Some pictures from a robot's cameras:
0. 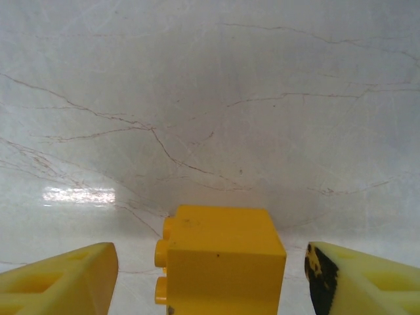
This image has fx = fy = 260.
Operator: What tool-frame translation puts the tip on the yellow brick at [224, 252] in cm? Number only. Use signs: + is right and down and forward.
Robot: +0.4, -1.0, -0.8
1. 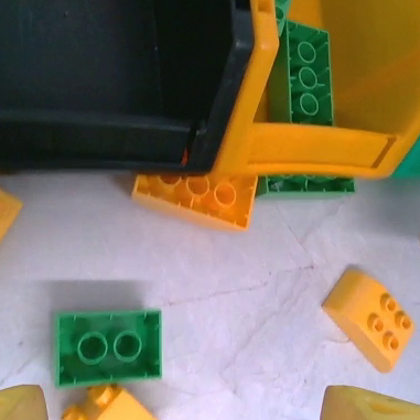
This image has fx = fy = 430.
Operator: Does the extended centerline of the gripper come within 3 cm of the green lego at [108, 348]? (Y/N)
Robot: N
